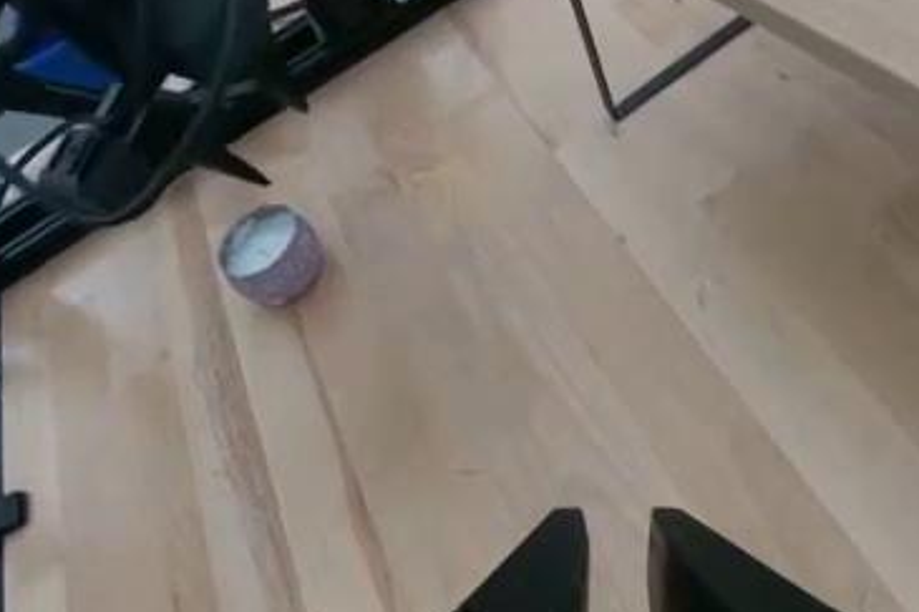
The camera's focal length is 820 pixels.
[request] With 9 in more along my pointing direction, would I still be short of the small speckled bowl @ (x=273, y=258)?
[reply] yes
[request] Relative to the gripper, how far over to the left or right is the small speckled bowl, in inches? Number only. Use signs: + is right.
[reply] -6.7
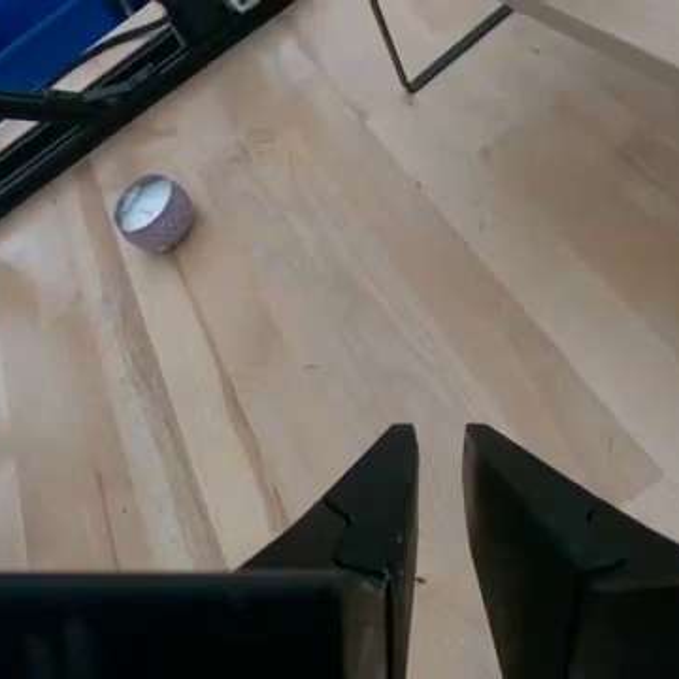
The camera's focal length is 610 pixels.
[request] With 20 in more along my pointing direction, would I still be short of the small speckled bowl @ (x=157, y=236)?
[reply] no
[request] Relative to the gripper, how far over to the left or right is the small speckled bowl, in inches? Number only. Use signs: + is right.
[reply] -7.4
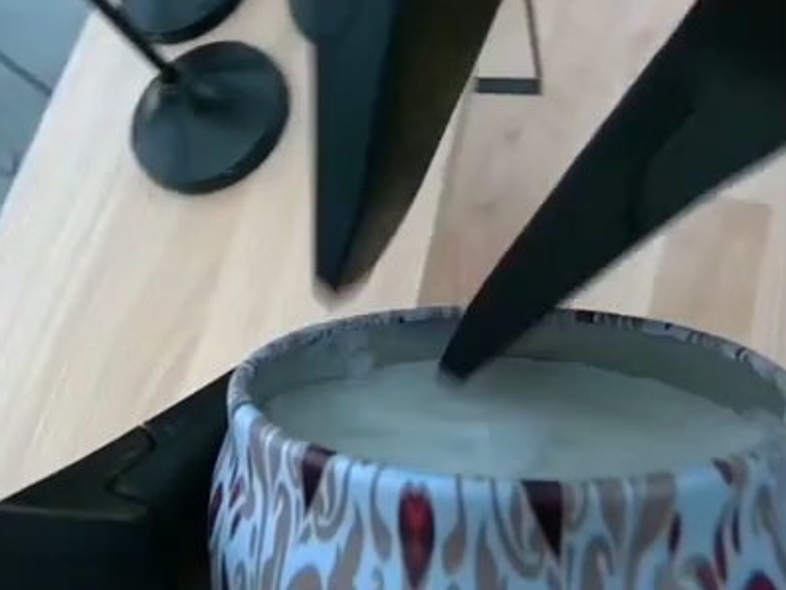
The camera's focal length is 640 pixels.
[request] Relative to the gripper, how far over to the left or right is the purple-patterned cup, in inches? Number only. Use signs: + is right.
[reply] -0.6
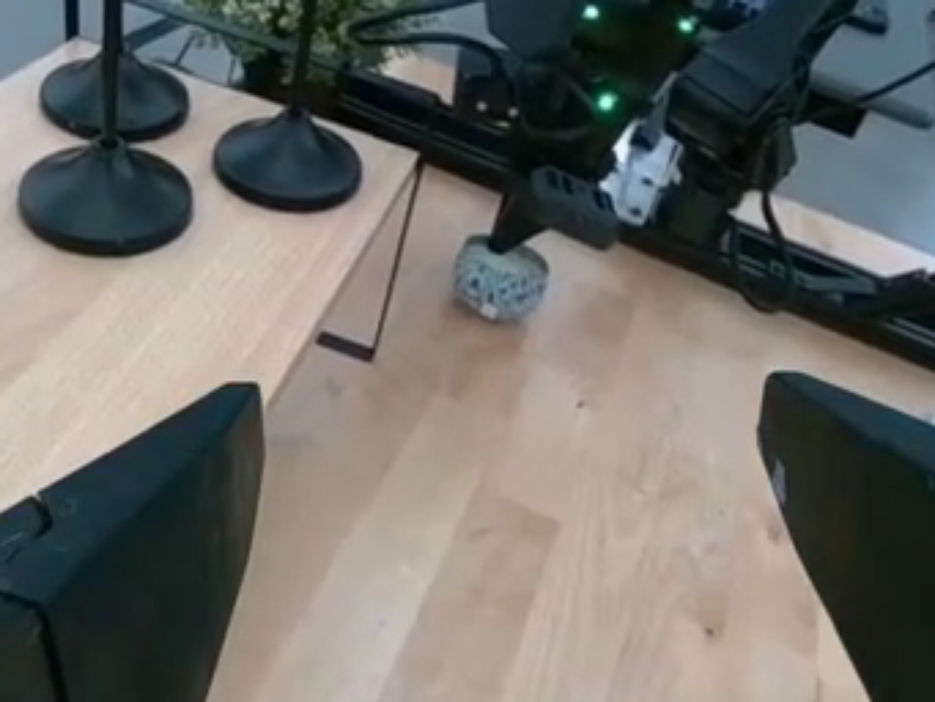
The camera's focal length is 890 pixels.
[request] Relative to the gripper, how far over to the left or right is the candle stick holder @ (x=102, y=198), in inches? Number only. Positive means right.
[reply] -5.4
